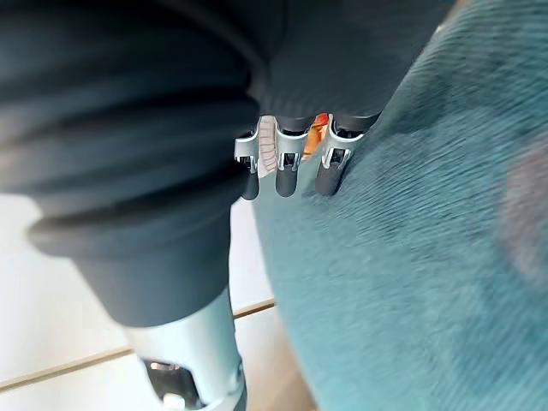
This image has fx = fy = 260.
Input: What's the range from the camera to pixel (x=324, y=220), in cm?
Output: 17.6
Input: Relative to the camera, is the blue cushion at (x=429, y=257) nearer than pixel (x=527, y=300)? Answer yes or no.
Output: No.
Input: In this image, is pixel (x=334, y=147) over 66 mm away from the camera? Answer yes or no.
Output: Yes.
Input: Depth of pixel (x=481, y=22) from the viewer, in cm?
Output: 7.0
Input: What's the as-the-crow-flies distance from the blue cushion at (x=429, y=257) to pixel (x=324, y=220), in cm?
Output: 7.6
